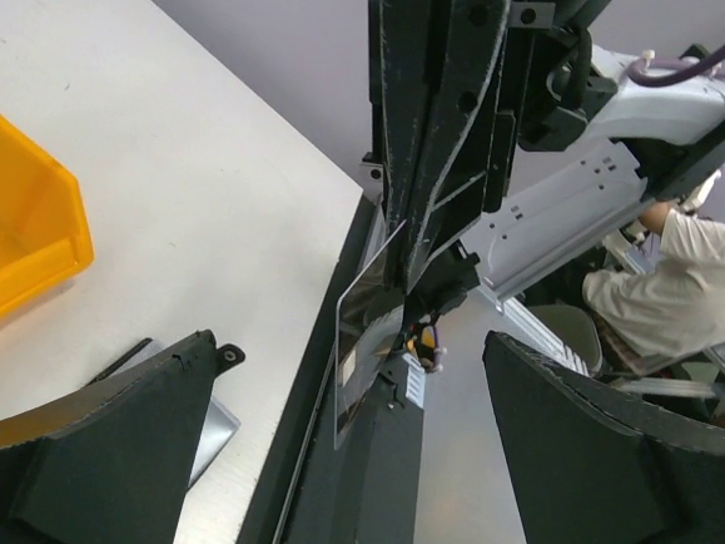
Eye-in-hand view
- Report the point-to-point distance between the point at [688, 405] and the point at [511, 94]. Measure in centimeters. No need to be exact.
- The distance separating the point at [688, 405] and the point at [511, 94] is roughly 345cm.
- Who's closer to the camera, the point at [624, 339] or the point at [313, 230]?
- Of the point at [624, 339] and the point at [313, 230], the one in front from the camera's view is the point at [313, 230].
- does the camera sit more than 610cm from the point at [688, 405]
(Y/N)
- N
